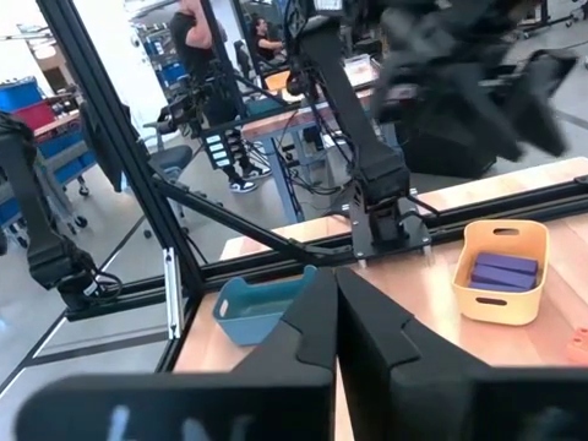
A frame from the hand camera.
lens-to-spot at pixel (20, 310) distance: 9.2ft.
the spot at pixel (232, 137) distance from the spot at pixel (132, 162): 4.5ft.
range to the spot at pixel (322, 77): 2.1ft.
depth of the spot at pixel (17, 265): 11.7ft.
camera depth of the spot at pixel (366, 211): 2.2ft.
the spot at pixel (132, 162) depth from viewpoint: 2.0ft.
